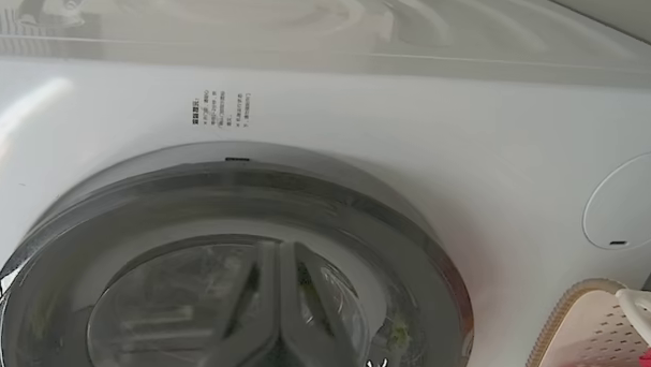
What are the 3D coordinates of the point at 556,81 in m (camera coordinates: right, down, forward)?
(0.171, -0.077, 0.416)

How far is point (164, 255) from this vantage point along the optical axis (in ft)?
1.352

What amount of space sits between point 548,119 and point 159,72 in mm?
294

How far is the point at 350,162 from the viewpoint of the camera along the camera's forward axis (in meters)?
0.413

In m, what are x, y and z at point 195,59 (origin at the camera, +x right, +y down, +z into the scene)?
(-0.094, -0.089, 0.370)

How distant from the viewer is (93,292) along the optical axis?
0.421m

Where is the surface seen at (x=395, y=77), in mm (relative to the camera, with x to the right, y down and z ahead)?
(50, -77, 393)

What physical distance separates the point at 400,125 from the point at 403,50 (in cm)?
6.8

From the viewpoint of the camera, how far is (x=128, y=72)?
14.03 inches

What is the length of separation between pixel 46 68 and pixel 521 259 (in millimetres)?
418

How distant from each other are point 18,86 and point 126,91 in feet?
0.242

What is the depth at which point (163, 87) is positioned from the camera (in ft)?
1.203

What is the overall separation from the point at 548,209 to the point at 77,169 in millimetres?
385

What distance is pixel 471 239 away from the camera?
0.471 meters

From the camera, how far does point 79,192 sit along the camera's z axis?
37.8 cm

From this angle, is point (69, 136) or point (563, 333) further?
point (563, 333)

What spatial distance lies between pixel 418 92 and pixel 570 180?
154 mm

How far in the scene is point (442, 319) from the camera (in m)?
0.462

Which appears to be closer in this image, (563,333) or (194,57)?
(194,57)

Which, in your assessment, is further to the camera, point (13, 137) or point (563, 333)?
point (563, 333)

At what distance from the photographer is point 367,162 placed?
417 millimetres
